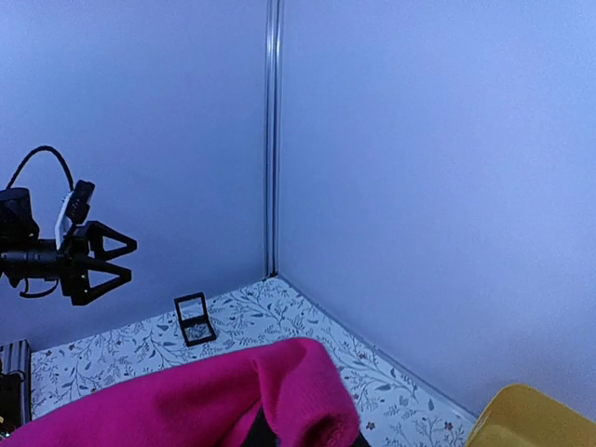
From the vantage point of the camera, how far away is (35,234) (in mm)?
335

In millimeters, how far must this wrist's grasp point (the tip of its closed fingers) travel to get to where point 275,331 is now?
624

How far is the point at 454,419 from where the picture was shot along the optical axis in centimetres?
45.5

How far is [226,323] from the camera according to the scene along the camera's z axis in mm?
697

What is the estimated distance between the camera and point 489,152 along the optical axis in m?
0.388

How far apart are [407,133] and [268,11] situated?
0.482 metres

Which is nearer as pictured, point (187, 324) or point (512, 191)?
point (512, 191)

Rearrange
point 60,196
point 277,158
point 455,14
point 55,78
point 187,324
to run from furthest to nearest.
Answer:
point 277,158
point 187,324
point 60,196
point 55,78
point 455,14

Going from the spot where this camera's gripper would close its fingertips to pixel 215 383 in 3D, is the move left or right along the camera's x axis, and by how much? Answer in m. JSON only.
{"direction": "left", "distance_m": 0.031}

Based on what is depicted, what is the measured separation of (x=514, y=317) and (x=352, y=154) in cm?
41.2

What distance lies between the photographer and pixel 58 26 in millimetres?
406

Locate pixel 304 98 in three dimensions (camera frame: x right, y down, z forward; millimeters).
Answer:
(12, -273, 667)

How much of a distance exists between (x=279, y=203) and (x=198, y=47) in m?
0.441

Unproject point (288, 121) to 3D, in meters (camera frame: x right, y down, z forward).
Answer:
(-0.027, -0.239, 0.732)

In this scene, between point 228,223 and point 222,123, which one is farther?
point 228,223

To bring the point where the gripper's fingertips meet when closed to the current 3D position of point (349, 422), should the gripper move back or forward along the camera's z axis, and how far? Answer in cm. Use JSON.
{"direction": "back", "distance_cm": 2.9}

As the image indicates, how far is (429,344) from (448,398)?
0.121 metres

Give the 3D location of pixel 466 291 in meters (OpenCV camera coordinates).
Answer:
(0.272, 0.114, 0.462)

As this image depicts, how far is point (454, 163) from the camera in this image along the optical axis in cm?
43.7

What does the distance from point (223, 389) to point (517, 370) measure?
518 mm

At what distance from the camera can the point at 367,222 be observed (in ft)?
1.989

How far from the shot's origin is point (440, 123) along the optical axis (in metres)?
0.440

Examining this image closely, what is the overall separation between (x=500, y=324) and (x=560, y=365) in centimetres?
12.6

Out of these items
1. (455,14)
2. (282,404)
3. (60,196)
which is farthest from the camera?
(60,196)

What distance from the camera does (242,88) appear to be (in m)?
0.713

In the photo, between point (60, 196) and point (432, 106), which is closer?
point (432, 106)

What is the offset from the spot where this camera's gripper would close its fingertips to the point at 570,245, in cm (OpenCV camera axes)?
(35.8, -2.1, 22.0)
